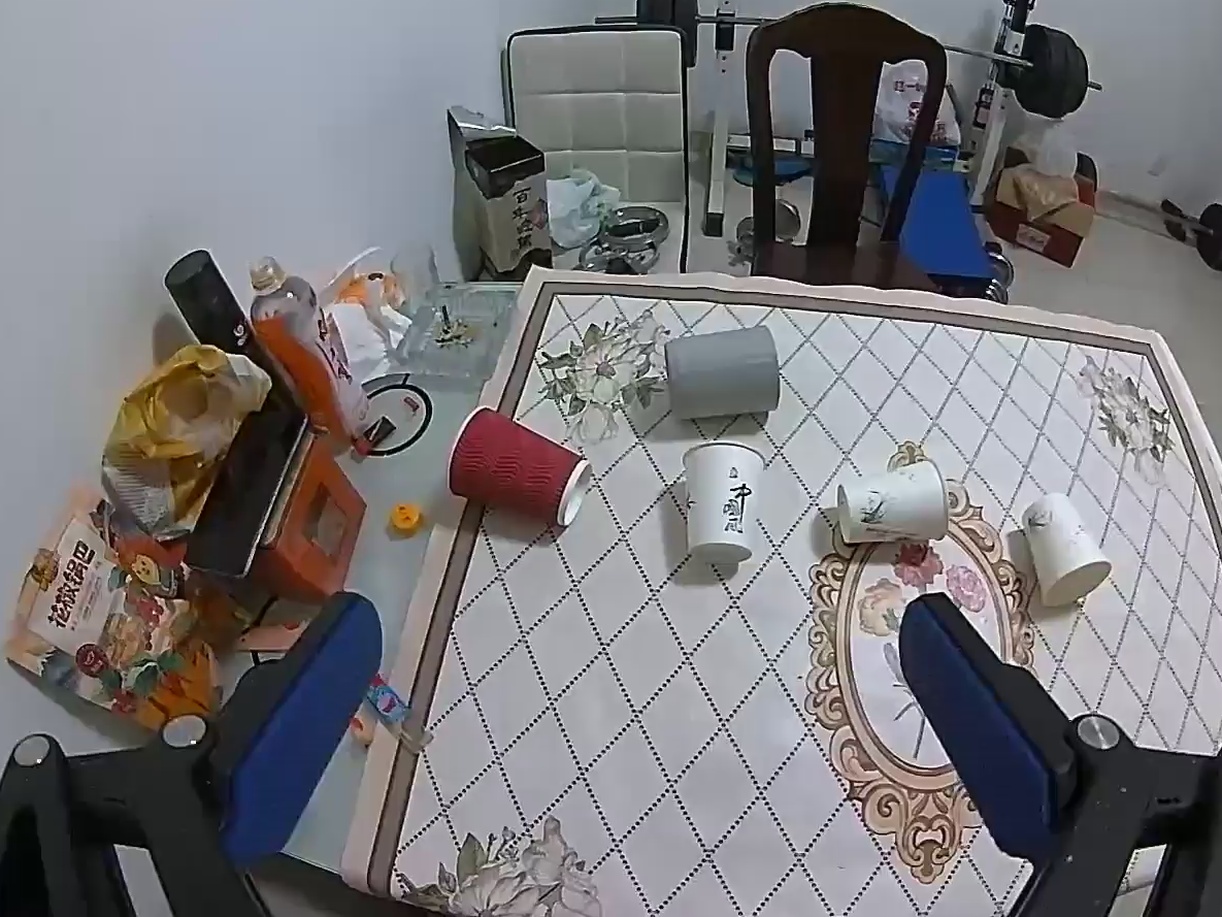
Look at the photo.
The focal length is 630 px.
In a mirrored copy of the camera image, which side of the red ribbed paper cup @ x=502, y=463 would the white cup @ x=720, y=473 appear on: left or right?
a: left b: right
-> a
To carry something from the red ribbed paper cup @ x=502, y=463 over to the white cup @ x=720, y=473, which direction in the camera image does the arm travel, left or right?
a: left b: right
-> b
